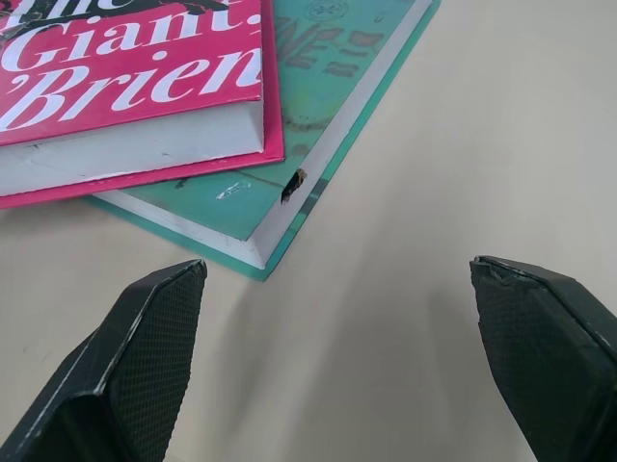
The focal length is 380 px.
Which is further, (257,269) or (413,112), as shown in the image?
(413,112)

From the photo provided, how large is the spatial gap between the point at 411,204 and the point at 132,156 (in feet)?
0.360

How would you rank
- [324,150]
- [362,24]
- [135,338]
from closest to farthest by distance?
[135,338] < [324,150] < [362,24]

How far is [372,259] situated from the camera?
142 millimetres

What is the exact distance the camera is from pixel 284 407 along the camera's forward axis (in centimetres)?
11.6

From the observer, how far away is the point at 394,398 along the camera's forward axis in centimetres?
11.3

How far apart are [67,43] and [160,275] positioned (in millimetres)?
145

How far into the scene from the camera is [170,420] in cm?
7.4

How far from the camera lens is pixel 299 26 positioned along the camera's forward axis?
0.201 m

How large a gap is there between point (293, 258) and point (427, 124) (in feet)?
0.309

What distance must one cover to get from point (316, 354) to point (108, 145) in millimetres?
104

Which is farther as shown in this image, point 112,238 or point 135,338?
point 112,238

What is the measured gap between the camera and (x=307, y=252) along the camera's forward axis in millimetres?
148

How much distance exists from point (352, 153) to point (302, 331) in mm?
87

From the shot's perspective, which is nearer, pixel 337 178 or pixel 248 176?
pixel 248 176

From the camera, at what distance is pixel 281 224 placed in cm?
14.9

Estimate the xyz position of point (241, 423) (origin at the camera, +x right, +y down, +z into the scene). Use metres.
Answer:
(-0.019, 0.059, 0.115)

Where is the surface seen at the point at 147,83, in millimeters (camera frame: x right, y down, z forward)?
(-57, -55, 136)

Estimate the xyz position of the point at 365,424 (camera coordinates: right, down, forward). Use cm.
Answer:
(1.8, 5.7, 11.0)

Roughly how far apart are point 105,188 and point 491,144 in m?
0.165

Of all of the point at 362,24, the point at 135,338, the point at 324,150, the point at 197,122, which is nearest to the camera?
the point at 135,338

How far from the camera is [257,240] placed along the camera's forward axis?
0.135 meters

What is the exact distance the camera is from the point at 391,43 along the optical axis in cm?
19.5
